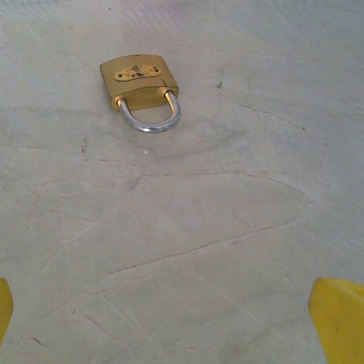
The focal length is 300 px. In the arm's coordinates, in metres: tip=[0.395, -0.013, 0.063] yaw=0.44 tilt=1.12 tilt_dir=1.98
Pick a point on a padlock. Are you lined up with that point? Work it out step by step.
Padlock: at (140, 88)
Going straight down, the gripper lands at: (153, 328)
Offset right in the picture: about -0.010 m
Offset up in the picture: about 0.141 m
Picture right, in the arm's axes = (cos(yaw), sin(yaw)) = (cos(0.44), sin(0.44)) = (0.905, 0.426)
Picture up, in the arm's axes = (-sin(yaw), cos(yaw)) = (-0.426, 0.905)
Move = offset right * picture right + offset up * picture up = -0.010 * (0.905, 0.426) + 0.141 * (-0.426, 0.905) = (-0.069, 0.123) m
Goal = tip + move = (0.395, -0.013) + (-0.069, 0.123) = (0.326, 0.110) m
Distance to move = sqrt((-0.069)^2 + 0.123^2) = 0.141 m
Lined up (within 0.02 m)? 0.141 >= 0.02, so no
